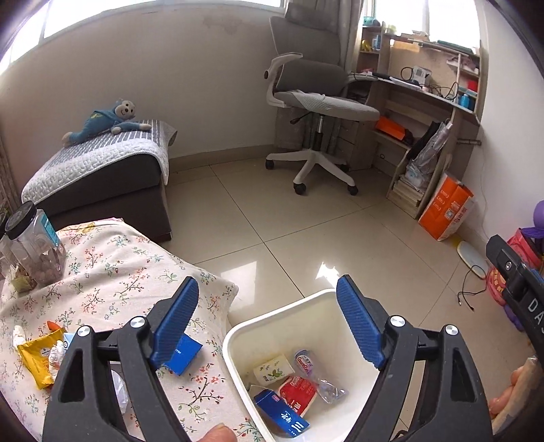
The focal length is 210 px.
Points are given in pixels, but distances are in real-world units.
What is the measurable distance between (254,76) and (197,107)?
38.6 centimetres

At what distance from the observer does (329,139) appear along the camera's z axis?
1357 mm

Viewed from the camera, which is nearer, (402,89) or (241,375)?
(241,375)

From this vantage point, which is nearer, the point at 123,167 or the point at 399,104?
the point at 123,167

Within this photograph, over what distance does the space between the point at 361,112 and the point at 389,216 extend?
0.554 m

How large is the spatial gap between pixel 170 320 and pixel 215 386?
0.652 ft

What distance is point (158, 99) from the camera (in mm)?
860

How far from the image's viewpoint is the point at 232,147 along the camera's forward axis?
1.272 meters

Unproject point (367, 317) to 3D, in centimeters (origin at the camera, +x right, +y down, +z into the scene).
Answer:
(4.2, 3.9, 7.7)

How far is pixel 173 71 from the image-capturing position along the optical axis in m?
0.799

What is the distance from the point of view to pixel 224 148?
1252 millimetres

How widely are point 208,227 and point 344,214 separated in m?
0.623

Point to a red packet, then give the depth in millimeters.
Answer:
(299, 394), 342 millimeters

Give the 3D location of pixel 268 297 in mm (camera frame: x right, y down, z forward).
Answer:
(2, 215, 598)

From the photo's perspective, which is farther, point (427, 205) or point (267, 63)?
point (267, 63)

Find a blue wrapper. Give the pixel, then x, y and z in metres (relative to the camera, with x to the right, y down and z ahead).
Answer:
(185, 354), at (-0.101, 0.159, 0.209)

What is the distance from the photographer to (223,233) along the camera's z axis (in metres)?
0.793

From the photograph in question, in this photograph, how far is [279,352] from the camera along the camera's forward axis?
39.5 centimetres

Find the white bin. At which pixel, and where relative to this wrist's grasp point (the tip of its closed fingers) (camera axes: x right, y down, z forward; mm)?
[272,315], offset (7, 93, 149)

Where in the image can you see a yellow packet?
(37,357)

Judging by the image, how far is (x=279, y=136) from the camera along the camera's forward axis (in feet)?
4.348
